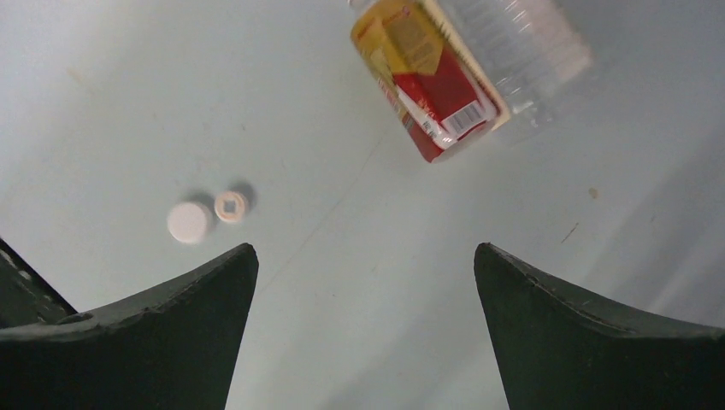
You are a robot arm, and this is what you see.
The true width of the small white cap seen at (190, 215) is 4.1 cm.
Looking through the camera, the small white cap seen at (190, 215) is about 34.7 cm away.
